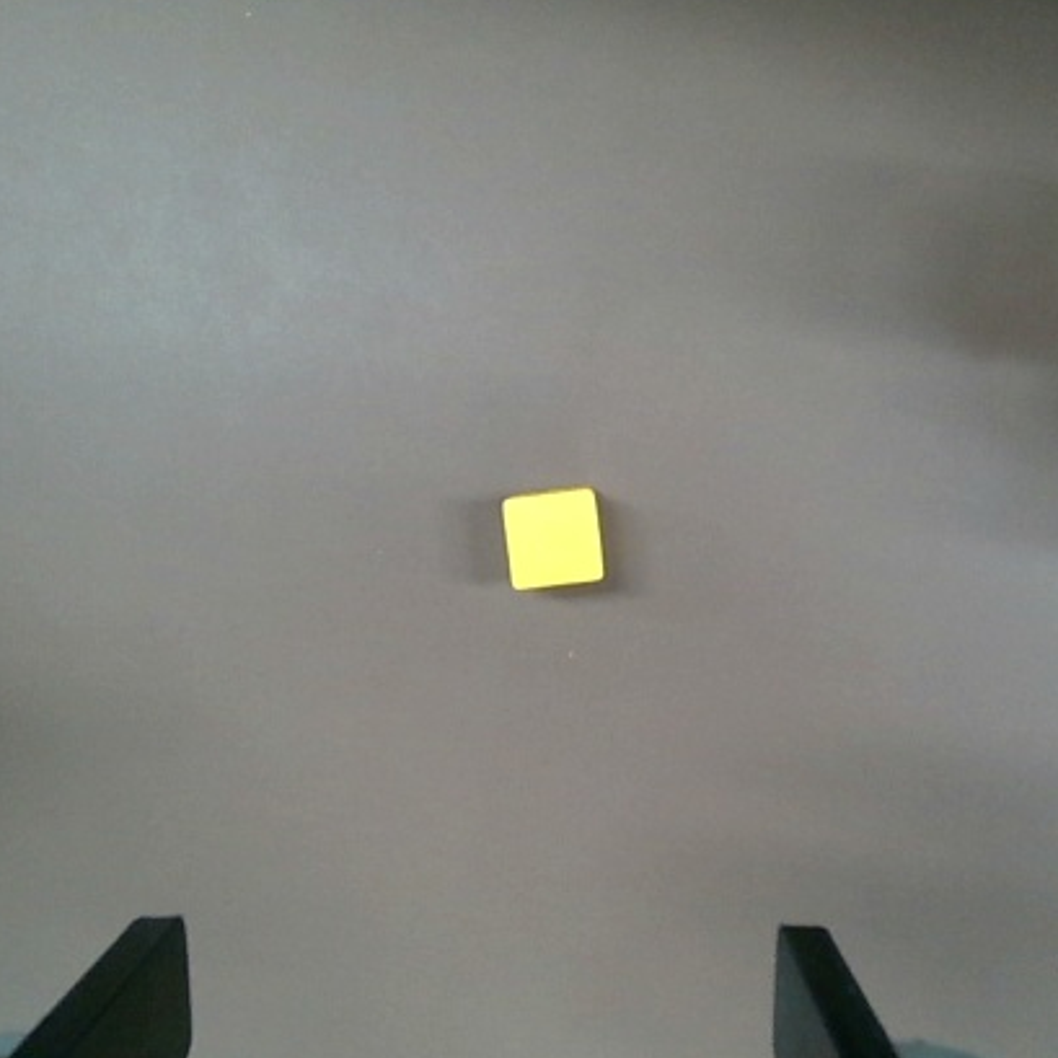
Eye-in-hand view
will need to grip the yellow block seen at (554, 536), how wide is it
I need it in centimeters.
4.9 cm, roughly.

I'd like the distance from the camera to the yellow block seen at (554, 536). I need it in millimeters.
About 544 mm from the camera.

